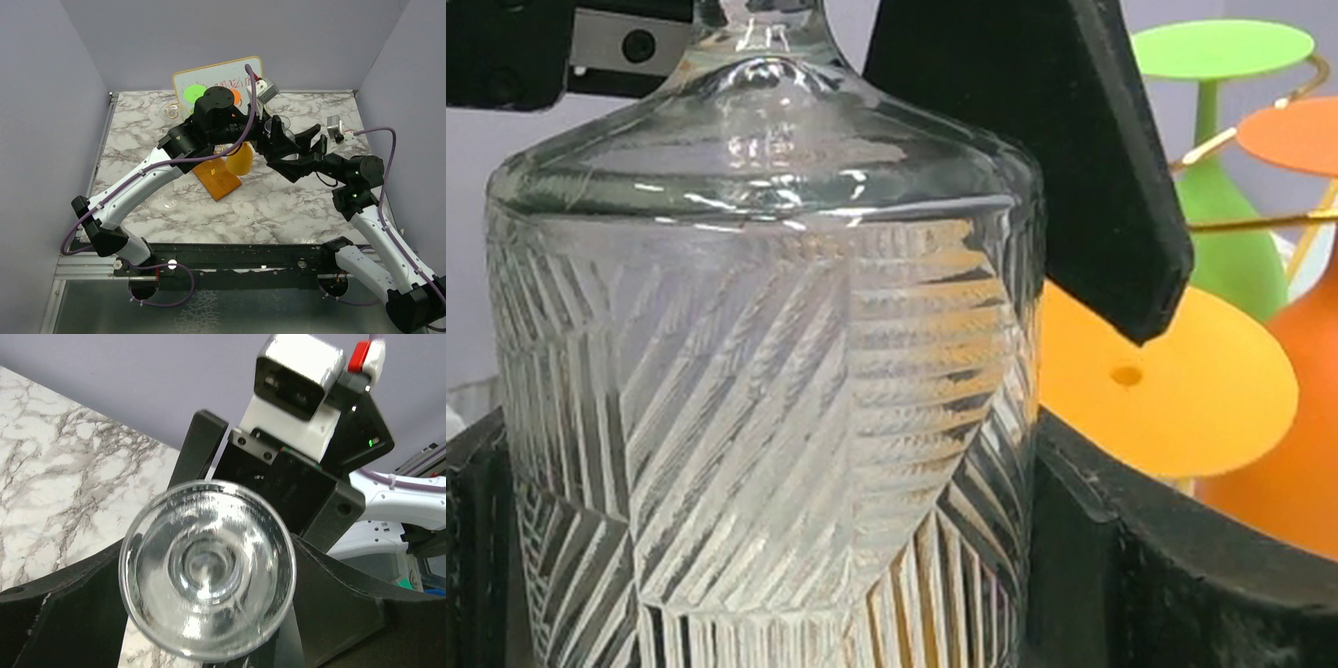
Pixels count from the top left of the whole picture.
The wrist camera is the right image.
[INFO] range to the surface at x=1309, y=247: 56.2 cm
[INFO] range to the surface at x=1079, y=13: 11.9 cm
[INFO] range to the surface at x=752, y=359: 8.4 cm
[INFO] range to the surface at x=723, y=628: 9.1 cm
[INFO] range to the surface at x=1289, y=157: 28.0 cm
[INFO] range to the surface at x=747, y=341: 8.4 cm
